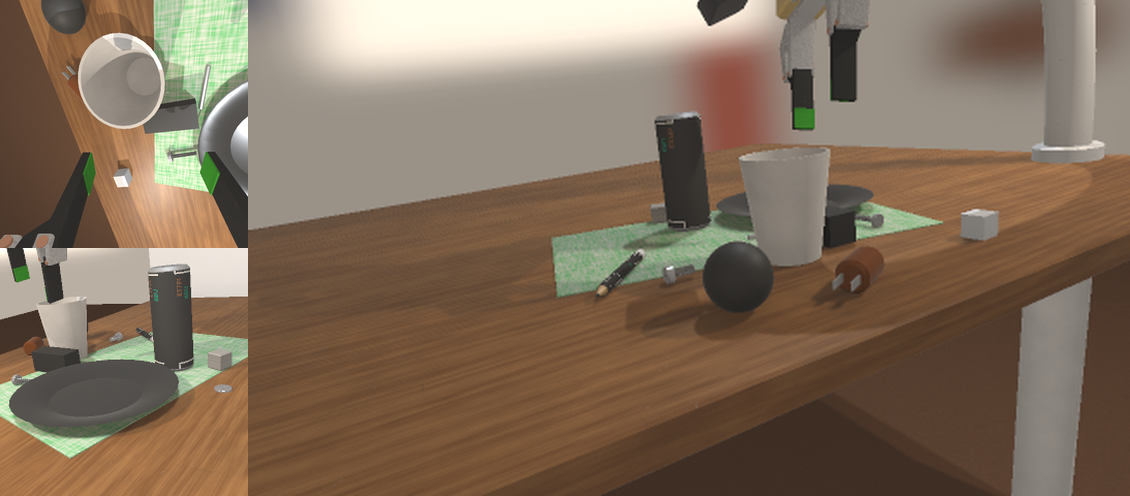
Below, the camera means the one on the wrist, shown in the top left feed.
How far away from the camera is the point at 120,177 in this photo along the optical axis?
0.27 meters

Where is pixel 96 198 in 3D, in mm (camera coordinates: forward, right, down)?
(1411, -239, 657)

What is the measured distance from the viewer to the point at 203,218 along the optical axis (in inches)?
10.39

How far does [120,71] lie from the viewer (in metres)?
0.20

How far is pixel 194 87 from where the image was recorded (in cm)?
19.8

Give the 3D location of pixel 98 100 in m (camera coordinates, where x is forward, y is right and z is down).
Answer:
(0.167, -0.026, -0.024)

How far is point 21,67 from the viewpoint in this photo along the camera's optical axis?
1.20 m

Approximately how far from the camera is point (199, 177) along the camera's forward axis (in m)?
0.24

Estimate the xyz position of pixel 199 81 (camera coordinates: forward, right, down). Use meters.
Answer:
(0.194, 0.096, -0.054)

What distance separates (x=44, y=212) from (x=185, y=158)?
2.04 m

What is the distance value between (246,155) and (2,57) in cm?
156.2

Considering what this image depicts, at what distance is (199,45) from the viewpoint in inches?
7.14

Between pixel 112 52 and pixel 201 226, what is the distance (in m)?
0.32

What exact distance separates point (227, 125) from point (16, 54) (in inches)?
55.53

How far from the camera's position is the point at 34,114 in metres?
1.32

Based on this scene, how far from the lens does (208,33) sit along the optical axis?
0.17 metres

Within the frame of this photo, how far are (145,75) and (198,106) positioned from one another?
0.08 meters
